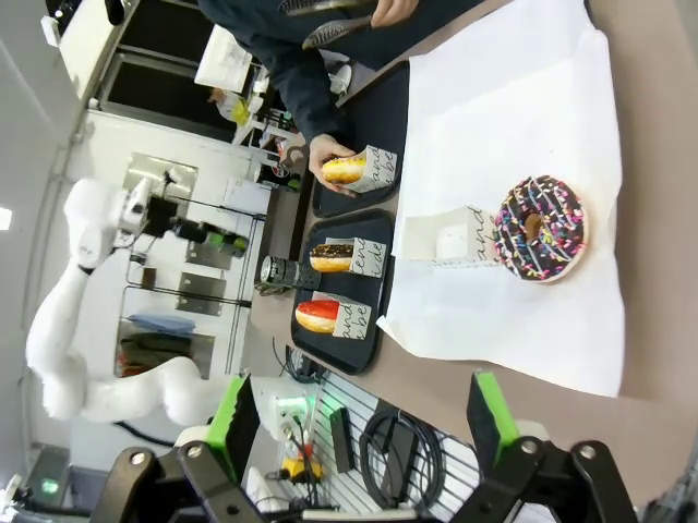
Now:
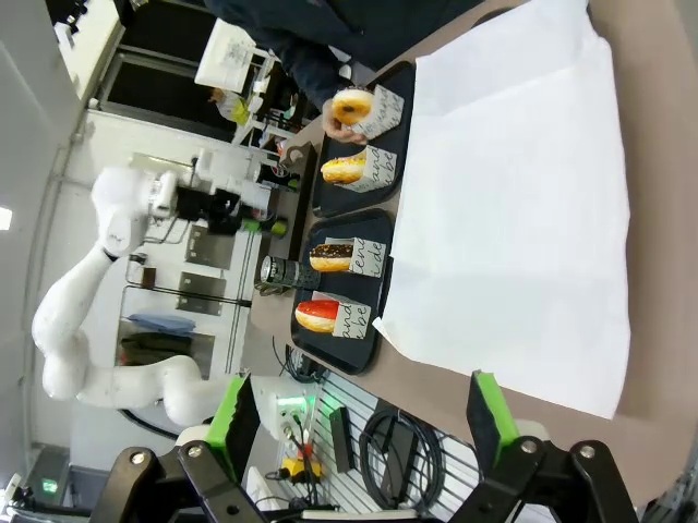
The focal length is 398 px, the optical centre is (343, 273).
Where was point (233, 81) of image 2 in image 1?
[233, 81]
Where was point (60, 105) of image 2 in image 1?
[60, 105]
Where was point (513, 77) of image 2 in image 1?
[513, 76]
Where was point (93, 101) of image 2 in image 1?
[93, 101]
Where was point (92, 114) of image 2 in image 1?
[92, 115]
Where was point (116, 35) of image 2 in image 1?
[115, 35]
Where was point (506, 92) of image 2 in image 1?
[506, 91]
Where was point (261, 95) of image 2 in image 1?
[261, 95]
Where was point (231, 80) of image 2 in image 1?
[231, 80]
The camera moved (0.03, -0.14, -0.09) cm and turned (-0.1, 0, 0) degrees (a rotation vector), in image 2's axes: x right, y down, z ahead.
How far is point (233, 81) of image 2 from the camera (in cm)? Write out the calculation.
Same point in image 1: (233, 81)
Lens distortion: too large to triangulate
Estimated depth ≈ 230.7 cm
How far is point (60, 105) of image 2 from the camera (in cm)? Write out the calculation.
Same point in image 1: (60, 105)
Lens distortion: too large to triangulate
Estimated depth ≈ 290.1 cm
